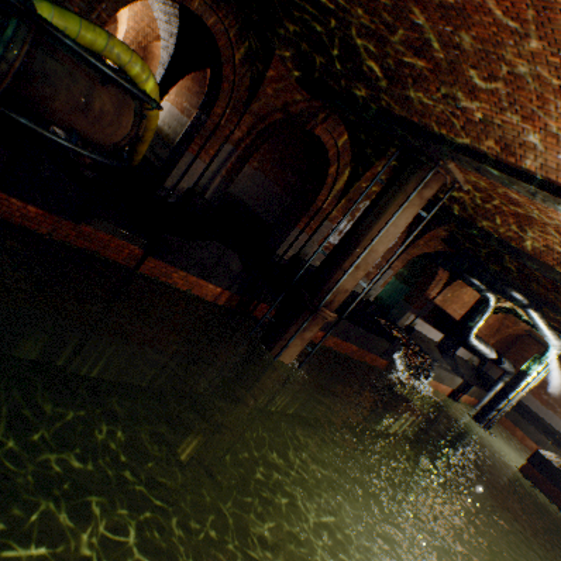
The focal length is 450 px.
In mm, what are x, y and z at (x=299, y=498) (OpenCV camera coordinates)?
(522, 7024, 14714)

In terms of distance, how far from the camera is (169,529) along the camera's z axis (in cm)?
998

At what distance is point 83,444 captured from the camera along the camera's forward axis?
32.1 ft

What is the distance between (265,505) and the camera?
13.1 m

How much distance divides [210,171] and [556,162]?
786 cm

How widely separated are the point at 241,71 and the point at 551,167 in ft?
23.7

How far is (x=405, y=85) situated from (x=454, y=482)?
86.1 feet

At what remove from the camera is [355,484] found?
726 inches

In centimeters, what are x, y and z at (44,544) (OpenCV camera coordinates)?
(-427, 476, 772)

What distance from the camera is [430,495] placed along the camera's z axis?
2266 centimetres

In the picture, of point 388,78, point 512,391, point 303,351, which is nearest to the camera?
point 388,78

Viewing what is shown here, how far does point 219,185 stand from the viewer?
40.4ft

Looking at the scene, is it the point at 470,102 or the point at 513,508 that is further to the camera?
the point at 513,508

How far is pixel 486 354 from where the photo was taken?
24.1 metres

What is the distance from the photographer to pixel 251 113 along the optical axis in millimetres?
11364

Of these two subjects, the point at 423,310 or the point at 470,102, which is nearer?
the point at 470,102

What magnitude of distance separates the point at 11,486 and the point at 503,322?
28.8m

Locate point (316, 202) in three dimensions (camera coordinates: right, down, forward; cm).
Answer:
(109, -256, 1498)

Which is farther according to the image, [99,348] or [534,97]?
[99,348]

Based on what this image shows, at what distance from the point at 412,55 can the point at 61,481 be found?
9859 millimetres

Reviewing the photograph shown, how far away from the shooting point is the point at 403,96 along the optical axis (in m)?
7.86

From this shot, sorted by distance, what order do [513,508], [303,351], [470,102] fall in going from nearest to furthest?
[470,102]
[303,351]
[513,508]

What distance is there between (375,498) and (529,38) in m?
18.0
